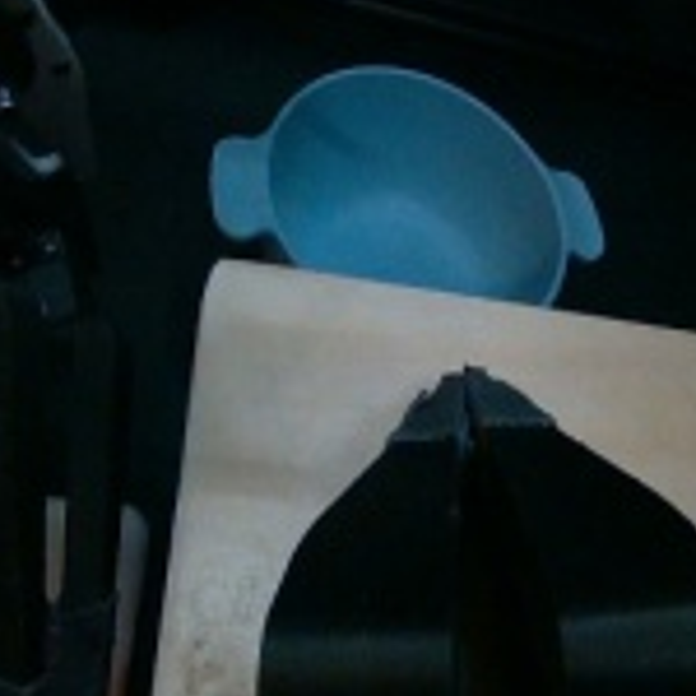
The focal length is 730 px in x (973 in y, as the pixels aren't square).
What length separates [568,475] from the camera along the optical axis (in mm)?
97

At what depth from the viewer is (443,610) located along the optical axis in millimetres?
75

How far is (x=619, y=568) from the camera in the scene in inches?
3.08

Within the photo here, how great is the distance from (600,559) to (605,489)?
0.01 m

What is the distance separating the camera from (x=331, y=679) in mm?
72

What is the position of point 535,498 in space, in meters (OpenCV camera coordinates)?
(0.025, 0.015, 0.093)

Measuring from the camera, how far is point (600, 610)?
73mm

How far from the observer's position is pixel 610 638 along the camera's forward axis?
0.07 m

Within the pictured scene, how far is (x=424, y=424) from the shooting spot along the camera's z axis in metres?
0.12

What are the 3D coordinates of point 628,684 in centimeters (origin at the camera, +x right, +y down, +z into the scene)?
(2.8, 2.5, 6.9)

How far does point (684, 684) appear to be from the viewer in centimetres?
6.9

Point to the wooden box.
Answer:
(276, 503)
